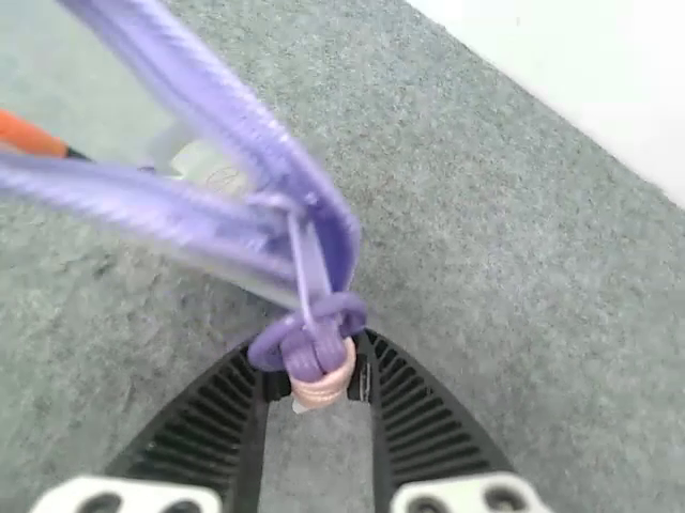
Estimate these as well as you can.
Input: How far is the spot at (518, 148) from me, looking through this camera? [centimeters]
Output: 37.1cm
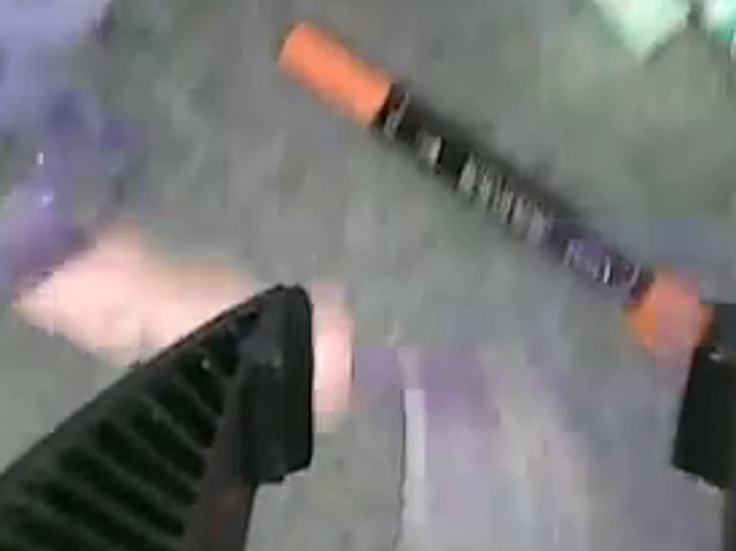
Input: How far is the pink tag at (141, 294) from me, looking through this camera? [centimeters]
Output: 27.5cm
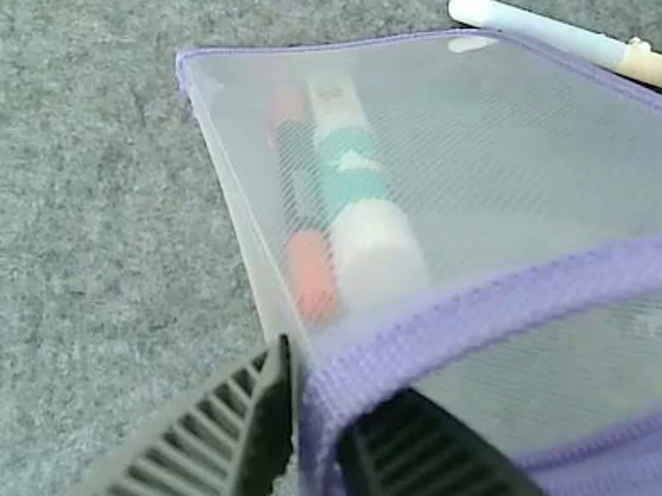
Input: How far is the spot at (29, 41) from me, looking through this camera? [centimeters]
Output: 29.1cm
